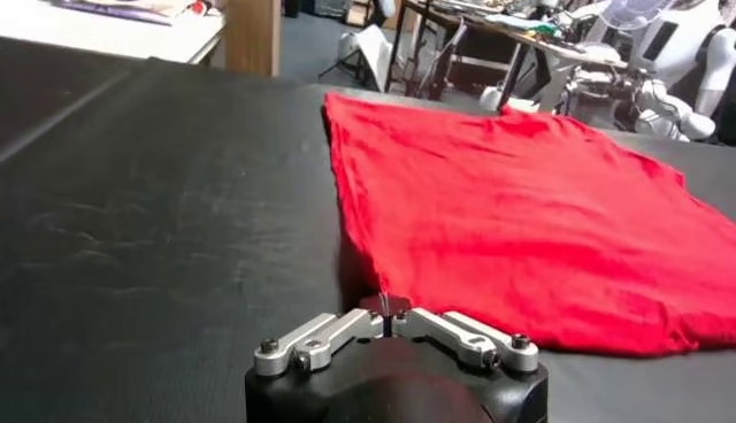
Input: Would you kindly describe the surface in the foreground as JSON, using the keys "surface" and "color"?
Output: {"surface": "flat tabletop", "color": "black"}
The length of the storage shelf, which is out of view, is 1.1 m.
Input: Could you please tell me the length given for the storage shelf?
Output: The storage shelf's length is given as 1.1 m.
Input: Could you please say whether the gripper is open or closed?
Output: The gripper appears to be closed, or very nearly so.
Input: Tell me which of point column 485, row 166 and the shirt at column 519, row 206 sits nearer to the lens.
Output: the shirt at column 519, row 206
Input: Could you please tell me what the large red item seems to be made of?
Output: It seems to be made of soft fabric.
